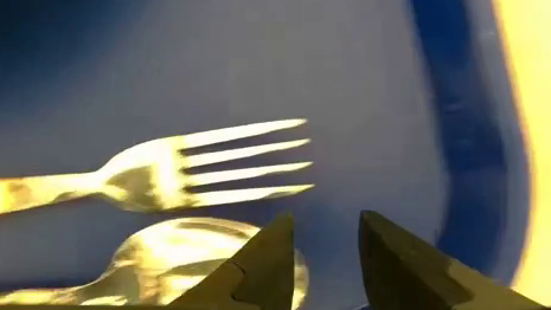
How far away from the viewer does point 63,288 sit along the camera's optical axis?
0.413ft

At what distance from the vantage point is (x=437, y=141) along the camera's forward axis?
0.466 ft

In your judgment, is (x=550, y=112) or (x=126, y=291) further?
(x=550, y=112)

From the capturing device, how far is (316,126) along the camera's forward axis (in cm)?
13.9

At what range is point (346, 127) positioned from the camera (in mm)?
140

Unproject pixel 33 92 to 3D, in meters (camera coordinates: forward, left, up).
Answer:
(0.129, 0.081, 0.021)

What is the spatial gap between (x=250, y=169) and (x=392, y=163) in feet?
0.173

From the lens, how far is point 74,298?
0.403 ft

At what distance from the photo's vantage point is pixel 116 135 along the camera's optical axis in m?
0.131

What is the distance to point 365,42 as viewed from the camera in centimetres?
14.2

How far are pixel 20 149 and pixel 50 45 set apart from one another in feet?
0.119

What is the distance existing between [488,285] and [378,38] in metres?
0.105

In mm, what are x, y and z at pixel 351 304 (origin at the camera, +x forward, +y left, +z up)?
(135, -27, -54)

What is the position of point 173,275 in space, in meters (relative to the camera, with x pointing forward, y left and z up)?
(0.125, 0.033, -0.039)

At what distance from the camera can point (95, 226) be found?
12.9 cm

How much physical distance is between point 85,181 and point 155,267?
3.7 centimetres

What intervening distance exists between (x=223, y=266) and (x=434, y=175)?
100 millimetres

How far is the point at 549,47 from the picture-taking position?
0.491ft

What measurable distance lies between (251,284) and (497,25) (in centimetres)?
12.0
